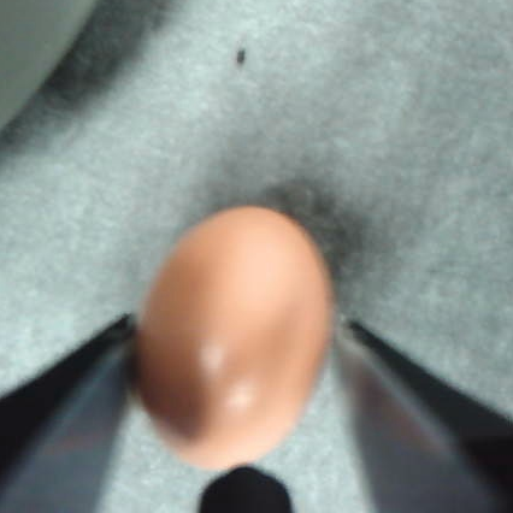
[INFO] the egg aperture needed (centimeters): 4.0
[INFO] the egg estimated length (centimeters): 5.6
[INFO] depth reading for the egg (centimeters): 10.5
